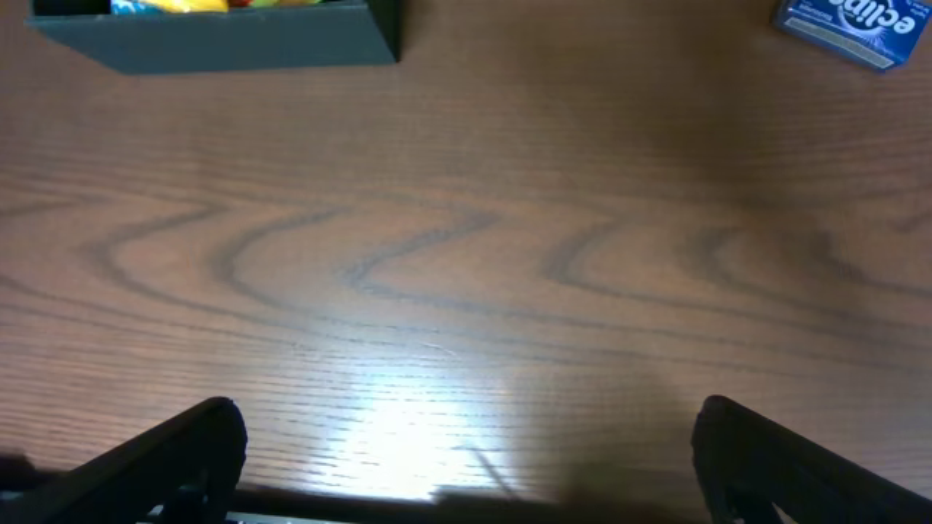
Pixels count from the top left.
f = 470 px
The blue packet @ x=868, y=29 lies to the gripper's right.
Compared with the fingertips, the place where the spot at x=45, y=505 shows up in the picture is lower.
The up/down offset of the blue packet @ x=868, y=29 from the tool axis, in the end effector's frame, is 0.080 m up.
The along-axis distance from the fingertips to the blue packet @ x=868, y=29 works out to 0.246 m.
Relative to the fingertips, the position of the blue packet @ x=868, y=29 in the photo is higher.
